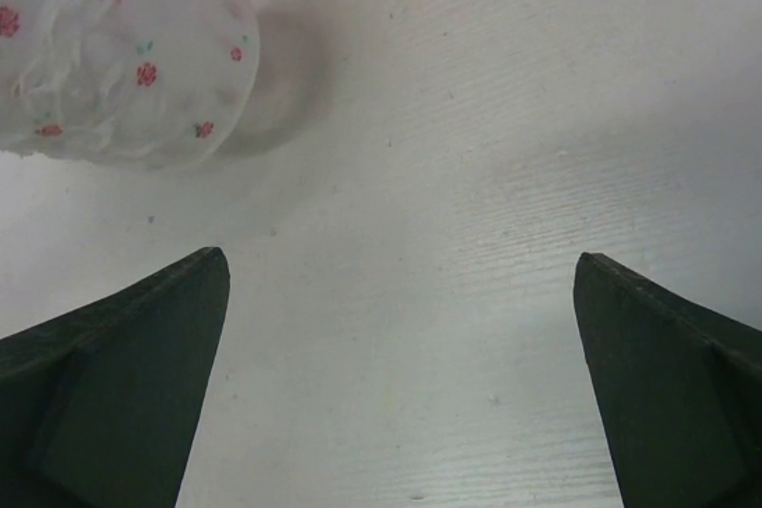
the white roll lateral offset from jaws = Left 0.116 m
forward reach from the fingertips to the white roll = 0.092 m
